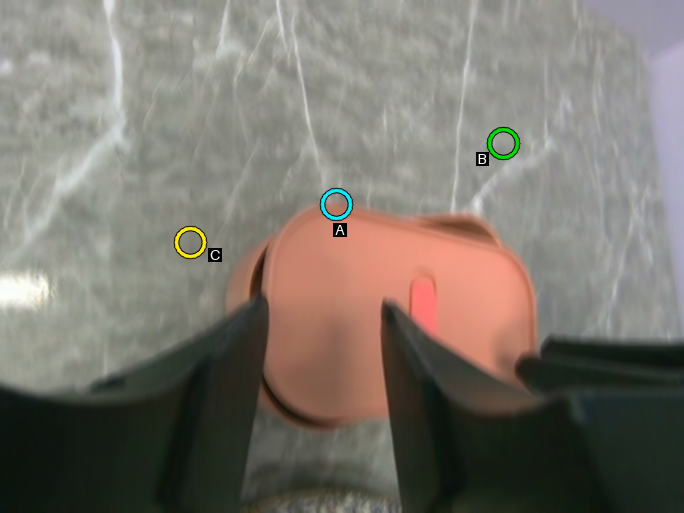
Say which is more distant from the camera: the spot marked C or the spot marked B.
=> spot marked B
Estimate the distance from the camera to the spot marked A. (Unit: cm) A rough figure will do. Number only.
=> 21
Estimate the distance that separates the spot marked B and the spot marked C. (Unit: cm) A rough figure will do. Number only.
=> 29
